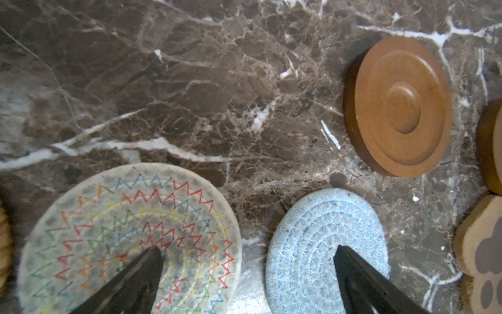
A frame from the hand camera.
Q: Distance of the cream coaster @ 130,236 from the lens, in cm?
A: 9.4 cm
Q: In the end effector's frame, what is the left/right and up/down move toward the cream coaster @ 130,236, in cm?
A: Left by 6.3 cm, up by 1.0 cm
